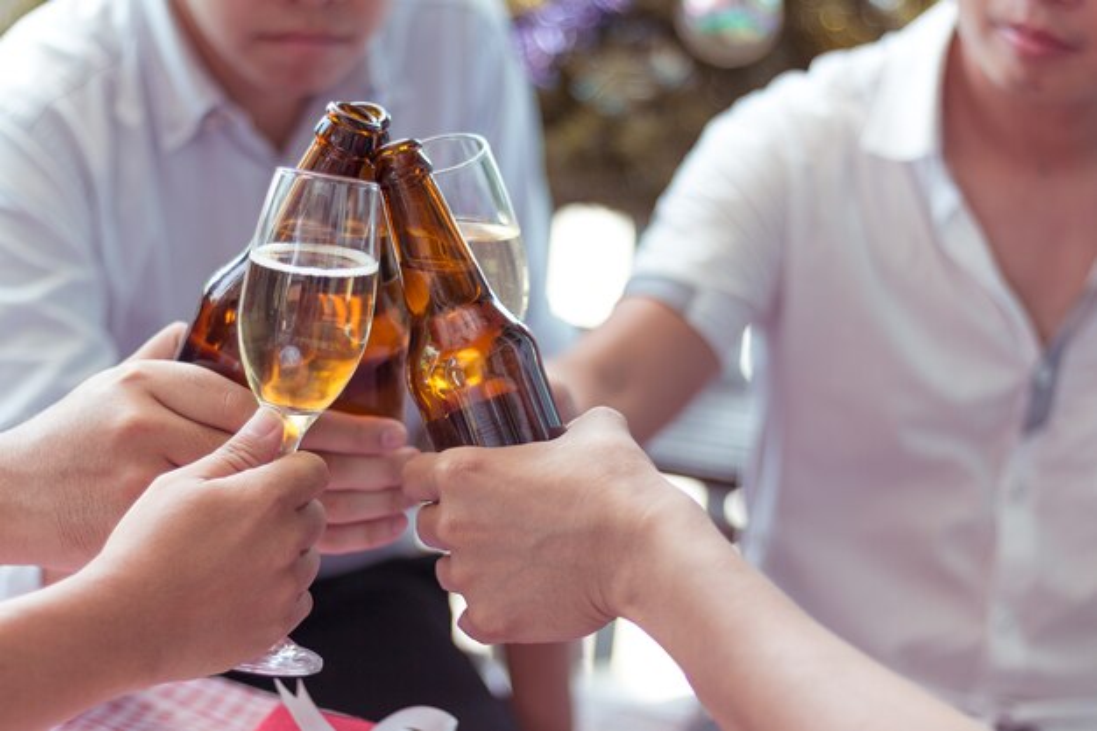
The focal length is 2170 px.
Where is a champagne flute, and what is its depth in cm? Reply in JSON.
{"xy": [309, 316], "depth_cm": 83.9}
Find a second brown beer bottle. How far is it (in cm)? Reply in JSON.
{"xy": [391, 319], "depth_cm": 95.0}
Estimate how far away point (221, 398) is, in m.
0.911
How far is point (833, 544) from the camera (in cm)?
128.7
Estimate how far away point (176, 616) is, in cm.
81.7
